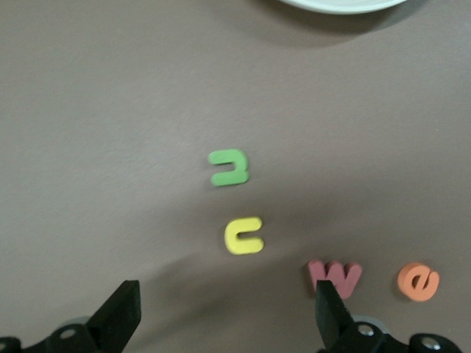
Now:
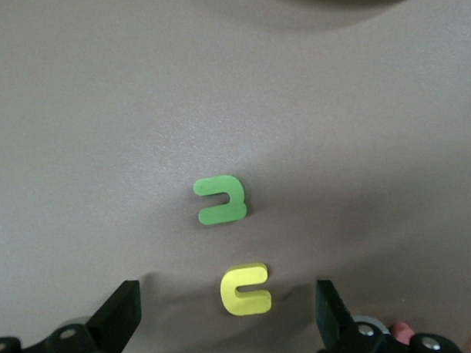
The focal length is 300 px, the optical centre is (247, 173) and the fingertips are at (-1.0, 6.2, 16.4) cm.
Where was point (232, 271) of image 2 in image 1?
[234, 221]
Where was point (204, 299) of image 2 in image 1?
[211, 243]
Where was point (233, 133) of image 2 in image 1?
[239, 119]
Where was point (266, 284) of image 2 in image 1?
[260, 232]
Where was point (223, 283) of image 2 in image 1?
[227, 230]
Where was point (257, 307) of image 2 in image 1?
[251, 248]
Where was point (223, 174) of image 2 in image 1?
[231, 149]
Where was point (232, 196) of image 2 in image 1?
[237, 165]
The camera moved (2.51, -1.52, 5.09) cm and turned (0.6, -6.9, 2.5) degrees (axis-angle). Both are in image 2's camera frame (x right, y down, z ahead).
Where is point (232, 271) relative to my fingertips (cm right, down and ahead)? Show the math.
Same point in image 1: (234, 221)
Lens distortion: small
With the camera's turn undone = (234, 221) rotated by (-0.6, 6.9, -2.5) degrees = (272, 224)
Shift in y = 224 - 271 = -47 px
Pixels from centre = 224 - 173 = 51 px
Depth = (focal length * move down - pixels from centre * move ahead) / shift = (300 * (-1.52) - 51 * 5.09) / (-47) = (-456 - 259.59) / (-47) = -715.59 / (-47) = 15.2 cm
Right of the camera = (x - centre x) * depth / focal length = (232 - 247) * 15.2 / 300 = -0.8 cm
Down from the camera = (y - centre y) * depth / focal length = (271 - 173) * 15.2 / 300 = 5.0 cm
From the fingertips = (right, down, depth) - fingertips = (-0.8, 5.0, 15.2) - (-1.0, 6.2, 16.4) = (0.2, -1.2, -1.2) cm
Between the fingers? maybe
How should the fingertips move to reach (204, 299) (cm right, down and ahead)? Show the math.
Same point in image 1: (211, 243)
Lens distortion: small
With the camera's turn undone = (211, 243) rotated by (-0.6, 6.9, -2.5) degrees = (250, 247)
Shift in y = 247 - 299 = -52 px
Pixels from centre = 247 - 173 = 74 px
Depth = (focal length * move down - pixels from centre * move ahead) / shift = (300 * (-1.52) - 74 * 5.09) / (-52) = (-456 - 376.66) / (-52) = -832.66 / (-52) = 16.0 cm
Right of the camera = (x - centre x) * depth / focal length = (204 - 247) * 16.0 / 300 = -2.3 cm
Down from the camera = (y - centre y) * depth / focal length = (299 - 173) * 16.0 / 300 = 6.7 cm
From the fingertips = (right, down, depth) - fingertips = (-2.3, 6.7, 16.0) - (-1.0, 6.2, 16.4) = (-1.3, 0.5, -0.4) cm
Between the fingers? yes
